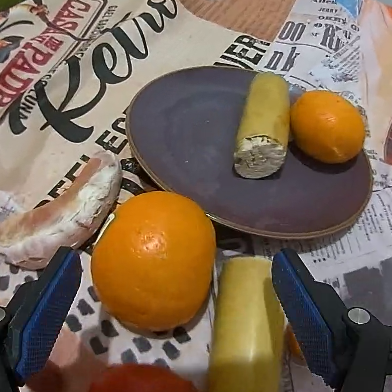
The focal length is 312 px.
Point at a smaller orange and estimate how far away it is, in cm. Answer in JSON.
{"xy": [329, 126], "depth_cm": 20.2}
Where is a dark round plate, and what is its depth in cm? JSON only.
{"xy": [184, 139], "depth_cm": 22.8}
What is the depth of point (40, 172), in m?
0.215
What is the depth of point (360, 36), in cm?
34.3
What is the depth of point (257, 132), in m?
0.197
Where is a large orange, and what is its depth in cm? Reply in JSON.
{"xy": [152, 260], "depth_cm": 11.9}
